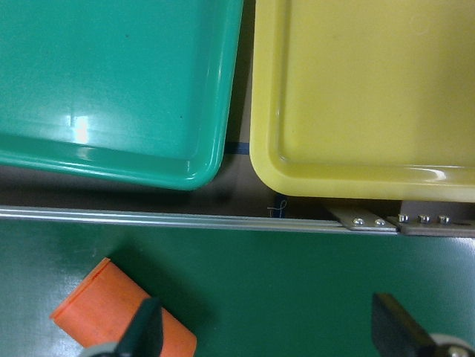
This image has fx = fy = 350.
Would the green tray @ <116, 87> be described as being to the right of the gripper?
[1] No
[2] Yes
[1] No
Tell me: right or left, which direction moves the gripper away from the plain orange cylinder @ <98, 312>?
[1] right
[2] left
[1] right
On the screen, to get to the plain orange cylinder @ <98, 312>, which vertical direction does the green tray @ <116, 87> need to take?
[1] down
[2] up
[1] down
